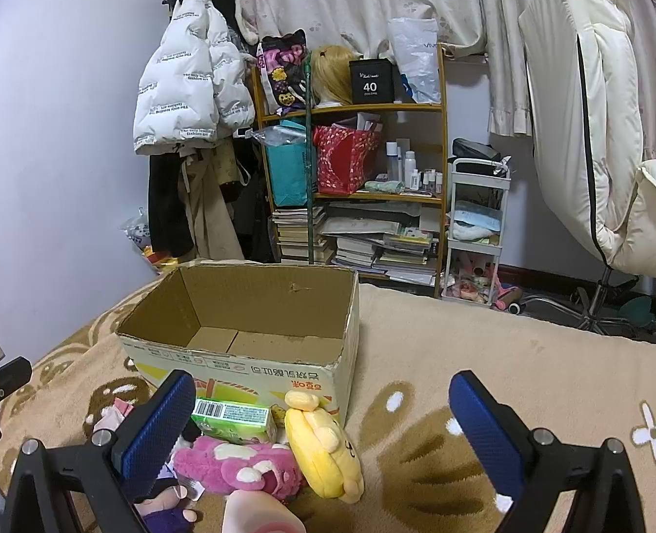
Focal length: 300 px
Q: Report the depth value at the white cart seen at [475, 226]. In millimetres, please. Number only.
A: 914
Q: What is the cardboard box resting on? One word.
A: Blanket
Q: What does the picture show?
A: Two gripper jaws reach over a brown patterned blanket holding an open cardboard box and several plush toys, with a cluttered shelf and hanging jackets behind.
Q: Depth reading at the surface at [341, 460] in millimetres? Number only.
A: 189
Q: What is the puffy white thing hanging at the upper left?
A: A padded jacket
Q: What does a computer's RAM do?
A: Temporarily stores data in use
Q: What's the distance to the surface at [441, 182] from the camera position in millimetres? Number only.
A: 971
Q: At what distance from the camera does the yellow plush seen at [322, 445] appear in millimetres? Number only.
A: 188
